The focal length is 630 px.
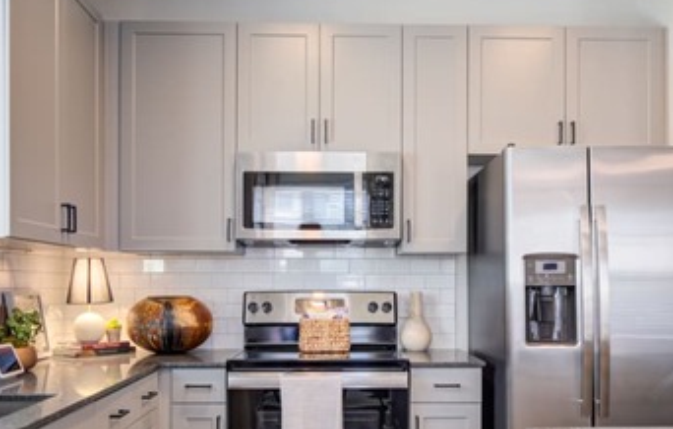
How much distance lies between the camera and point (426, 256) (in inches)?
131

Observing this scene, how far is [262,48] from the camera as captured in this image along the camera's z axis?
3.08 meters

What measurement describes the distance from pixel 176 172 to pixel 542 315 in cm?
176

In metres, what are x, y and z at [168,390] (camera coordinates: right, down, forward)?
(-0.72, 0.75, 2.60)

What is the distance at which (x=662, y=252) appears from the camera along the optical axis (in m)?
2.66

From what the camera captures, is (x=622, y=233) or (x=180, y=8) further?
(x=180, y=8)

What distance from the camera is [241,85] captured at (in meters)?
3.06

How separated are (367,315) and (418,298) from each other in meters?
0.27

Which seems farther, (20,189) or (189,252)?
(189,252)

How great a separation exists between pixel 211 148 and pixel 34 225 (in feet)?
3.52

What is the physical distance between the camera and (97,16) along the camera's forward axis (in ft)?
9.41

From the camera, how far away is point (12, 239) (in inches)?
79.5

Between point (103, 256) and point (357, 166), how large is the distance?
54.7 inches

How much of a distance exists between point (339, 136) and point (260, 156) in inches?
15.8

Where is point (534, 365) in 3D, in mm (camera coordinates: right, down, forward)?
(790, 613, 2572)

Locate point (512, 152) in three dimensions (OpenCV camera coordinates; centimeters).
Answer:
(70, -24, 267)

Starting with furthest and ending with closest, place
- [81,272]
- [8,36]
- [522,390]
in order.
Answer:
[81,272], [522,390], [8,36]

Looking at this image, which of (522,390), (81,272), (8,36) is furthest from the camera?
(81,272)

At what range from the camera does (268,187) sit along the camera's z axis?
2.93m

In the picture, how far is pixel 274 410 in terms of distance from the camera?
259 centimetres

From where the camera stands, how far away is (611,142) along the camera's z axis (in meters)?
3.21

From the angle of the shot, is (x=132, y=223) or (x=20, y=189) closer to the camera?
(x=20, y=189)

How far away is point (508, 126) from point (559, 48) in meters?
0.44
